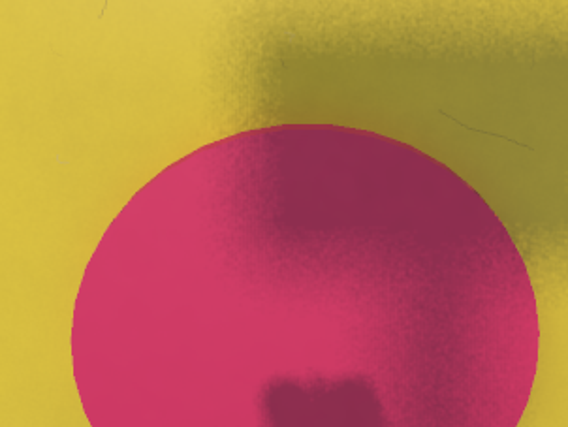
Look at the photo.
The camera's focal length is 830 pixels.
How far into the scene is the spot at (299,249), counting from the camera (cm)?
14.7
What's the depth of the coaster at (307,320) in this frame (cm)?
15.2
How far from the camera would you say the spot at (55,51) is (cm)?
14.0
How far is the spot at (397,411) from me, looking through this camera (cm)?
15.8
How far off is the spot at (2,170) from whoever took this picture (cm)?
14.8
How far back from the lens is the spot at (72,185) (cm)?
14.9
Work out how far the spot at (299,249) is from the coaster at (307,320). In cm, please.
1.4
